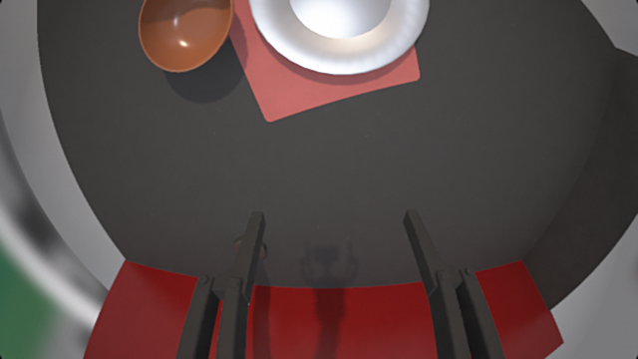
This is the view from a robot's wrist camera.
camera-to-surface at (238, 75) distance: 326 millimeters
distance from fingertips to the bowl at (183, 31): 377 millimeters
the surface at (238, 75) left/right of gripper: left
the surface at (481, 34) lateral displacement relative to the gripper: right: 284 millimeters
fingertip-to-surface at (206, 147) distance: 364 millimeters
